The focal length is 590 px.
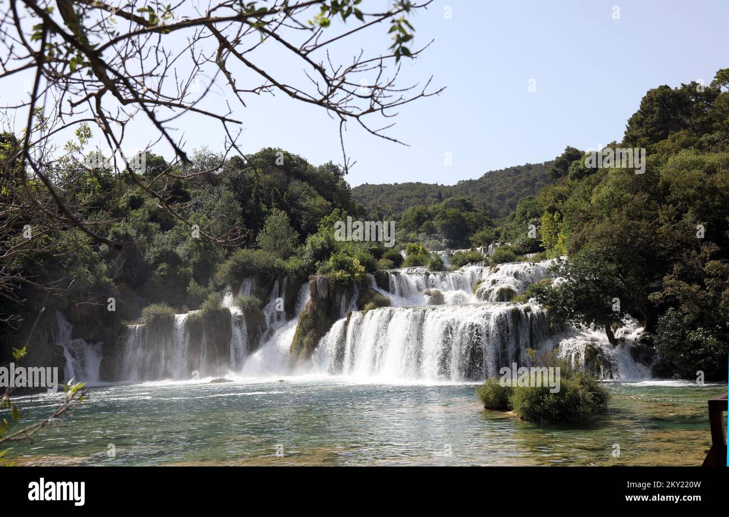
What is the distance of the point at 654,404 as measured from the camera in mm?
13641

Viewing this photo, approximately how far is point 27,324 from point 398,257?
22.0m

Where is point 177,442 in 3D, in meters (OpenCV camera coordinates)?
(-3.40, 3.35, 10.80)

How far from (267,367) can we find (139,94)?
1077 inches

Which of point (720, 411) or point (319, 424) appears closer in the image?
point (720, 411)

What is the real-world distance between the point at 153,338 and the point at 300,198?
20.5m

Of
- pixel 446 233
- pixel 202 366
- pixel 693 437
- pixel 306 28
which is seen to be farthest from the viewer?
pixel 446 233

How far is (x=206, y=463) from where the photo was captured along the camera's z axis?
28.7ft

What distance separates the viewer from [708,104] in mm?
45188

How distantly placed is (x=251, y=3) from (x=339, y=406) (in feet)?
45.1

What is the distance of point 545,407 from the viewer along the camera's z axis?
38.3ft

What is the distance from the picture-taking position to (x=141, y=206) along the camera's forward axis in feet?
127

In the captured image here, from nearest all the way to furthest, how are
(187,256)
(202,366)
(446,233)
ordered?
(202,366), (187,256), (446,233)

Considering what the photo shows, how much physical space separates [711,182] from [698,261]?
4.21 metres

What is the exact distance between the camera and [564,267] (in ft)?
69.8

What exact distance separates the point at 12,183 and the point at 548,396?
32.6ft

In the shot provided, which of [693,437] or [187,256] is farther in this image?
[187,256]

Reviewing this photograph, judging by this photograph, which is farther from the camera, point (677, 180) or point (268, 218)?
point (268, 218)

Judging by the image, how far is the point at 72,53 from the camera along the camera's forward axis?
2367 millimetres

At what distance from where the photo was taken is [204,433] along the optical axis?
11750 mm

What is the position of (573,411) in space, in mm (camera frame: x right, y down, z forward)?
(4133, 3010, 11719)

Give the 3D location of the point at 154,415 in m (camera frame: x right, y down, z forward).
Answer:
(-5.29, 3.95, 14.95)
